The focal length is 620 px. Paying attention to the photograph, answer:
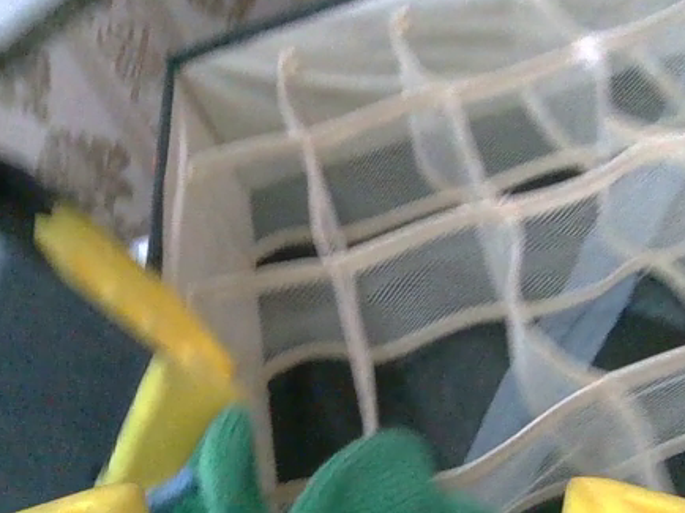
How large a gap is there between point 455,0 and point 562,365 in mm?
196

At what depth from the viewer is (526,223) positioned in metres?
0.30

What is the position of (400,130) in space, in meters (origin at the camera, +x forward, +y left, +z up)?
(0.360, -0.034, 0.073)

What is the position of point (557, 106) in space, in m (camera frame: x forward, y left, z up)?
(0.344, -0.120, 0.083)

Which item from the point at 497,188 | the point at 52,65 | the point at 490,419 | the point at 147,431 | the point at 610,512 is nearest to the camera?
the point at 610,512

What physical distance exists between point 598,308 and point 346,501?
0.583 feet

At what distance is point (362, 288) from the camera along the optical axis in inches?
12.06

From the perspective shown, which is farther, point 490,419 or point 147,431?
point 490,419

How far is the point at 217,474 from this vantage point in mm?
121

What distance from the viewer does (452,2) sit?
0.32 metres

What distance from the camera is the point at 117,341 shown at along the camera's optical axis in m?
0.11

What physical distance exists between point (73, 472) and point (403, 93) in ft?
0.91

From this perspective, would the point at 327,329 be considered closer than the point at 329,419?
No

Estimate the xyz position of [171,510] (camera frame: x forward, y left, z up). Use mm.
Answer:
(126, 35, -53)

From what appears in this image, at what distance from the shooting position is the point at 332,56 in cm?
31.9

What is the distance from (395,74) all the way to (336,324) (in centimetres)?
14.1

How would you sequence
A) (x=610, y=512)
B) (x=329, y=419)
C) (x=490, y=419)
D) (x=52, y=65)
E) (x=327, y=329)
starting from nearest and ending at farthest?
1. (x=610, y=512)
2. (x=490, y=419)
3. (x=329, y=419)
4. (x=327, y=329)
5. (x=52, y=65)

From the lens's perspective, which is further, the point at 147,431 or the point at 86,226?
the point at 86,226

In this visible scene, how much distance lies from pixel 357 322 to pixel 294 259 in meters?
0.06

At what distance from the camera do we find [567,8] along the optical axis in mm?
337

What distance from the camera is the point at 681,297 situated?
0.831 ft

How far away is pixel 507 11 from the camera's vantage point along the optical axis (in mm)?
332

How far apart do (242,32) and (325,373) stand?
172 millimetres
